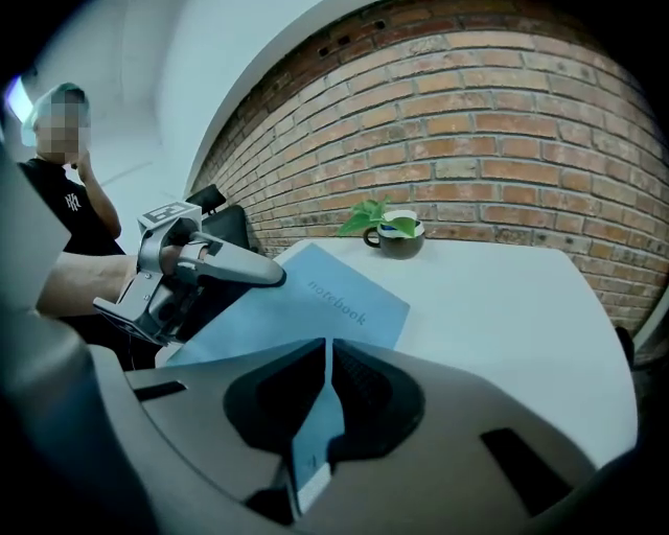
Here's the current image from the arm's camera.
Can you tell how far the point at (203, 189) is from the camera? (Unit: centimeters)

The range from the camera to the point at (203, 189) is 91.9 centimeters.

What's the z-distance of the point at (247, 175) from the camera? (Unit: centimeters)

Seen from the camera, the point at (247, 175) lies at a depth of 79.0 centimeters.

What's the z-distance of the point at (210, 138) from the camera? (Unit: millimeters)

The camera sees the point at (210, 138) at a depth of 664 millimeters.

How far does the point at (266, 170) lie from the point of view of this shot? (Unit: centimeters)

Measured from the camera, the point at (266, 170) is 69.4 centimeters away.

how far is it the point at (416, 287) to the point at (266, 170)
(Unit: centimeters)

The straight-line distance between the point at (416, 287) and the point at (266, 170) is 82.5 centimeters.

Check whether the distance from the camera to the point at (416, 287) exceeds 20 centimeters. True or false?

True.

